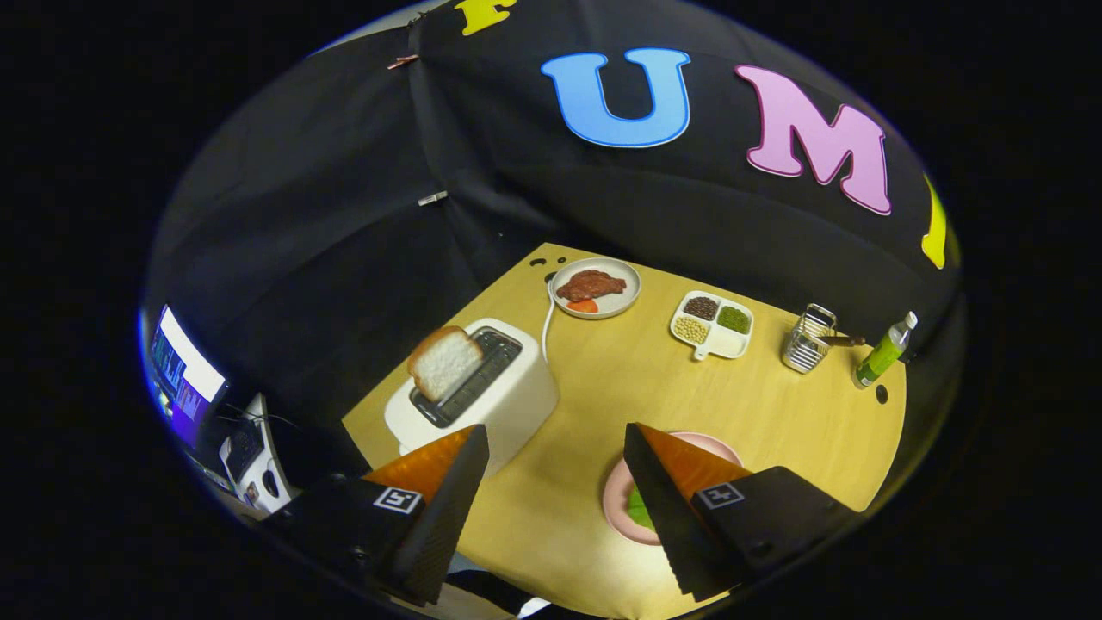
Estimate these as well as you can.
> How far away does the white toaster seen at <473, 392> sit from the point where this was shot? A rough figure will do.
roughly 29 centimetres
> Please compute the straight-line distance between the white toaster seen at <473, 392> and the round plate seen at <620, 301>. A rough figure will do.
roughly 40 centimetres
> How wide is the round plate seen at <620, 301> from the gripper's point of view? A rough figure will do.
roughly 21 centimetres
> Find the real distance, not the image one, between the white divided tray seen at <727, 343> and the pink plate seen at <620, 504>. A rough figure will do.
roughly 37 centimetres
